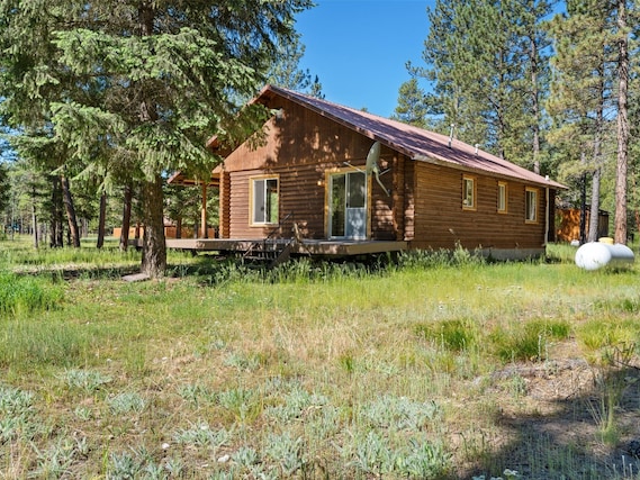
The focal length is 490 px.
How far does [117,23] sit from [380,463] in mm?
9761

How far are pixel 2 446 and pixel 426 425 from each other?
2.41 m

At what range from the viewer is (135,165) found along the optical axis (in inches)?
339

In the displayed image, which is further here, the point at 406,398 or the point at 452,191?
the point at 452,191

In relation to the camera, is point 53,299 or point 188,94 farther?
point 188,94

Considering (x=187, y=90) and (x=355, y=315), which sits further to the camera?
(x=187, y=90)

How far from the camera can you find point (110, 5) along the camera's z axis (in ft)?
29.8

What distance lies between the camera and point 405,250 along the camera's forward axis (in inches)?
510

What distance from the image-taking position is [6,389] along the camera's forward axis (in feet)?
11.3

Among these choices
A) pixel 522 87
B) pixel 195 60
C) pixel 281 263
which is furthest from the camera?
pixel 522 87

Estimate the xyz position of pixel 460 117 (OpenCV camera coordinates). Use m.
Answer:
(8.99, -7.84, 31.23)

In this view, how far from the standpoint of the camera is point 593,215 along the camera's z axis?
83.7 feet

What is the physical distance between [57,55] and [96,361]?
6.96m

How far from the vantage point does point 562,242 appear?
118ft

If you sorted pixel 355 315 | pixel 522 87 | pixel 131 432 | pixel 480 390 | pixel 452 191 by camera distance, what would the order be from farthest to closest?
1. pixel 522 87
2. pixel 452 191
3. pixel 355 315
4. pixel 480 390
5. pixel 131 432

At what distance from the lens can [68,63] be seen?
7.63 m

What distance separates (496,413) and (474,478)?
1.01 metres

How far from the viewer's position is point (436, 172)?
13856mm

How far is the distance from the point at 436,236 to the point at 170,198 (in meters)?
21.2

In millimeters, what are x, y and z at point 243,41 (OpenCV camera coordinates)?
(-1572, -4089, 9995)

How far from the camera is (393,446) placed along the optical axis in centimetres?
270

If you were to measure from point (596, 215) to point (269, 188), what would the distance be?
60.8 ft

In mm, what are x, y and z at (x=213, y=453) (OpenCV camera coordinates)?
(-577, 1154, 2626)
